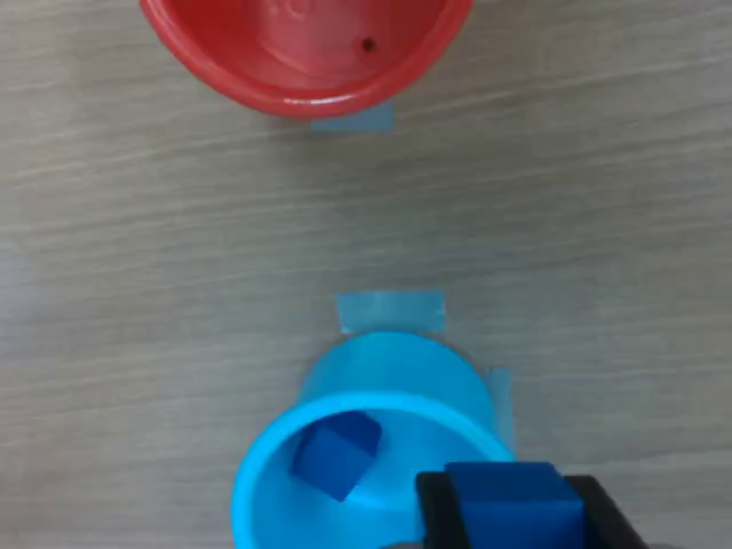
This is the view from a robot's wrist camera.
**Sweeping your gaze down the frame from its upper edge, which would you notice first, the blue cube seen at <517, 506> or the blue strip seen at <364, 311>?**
the blue strip

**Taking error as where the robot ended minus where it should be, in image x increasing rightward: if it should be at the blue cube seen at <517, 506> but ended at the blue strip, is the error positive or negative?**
negative

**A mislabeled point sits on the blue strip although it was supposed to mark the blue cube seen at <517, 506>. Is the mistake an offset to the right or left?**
left

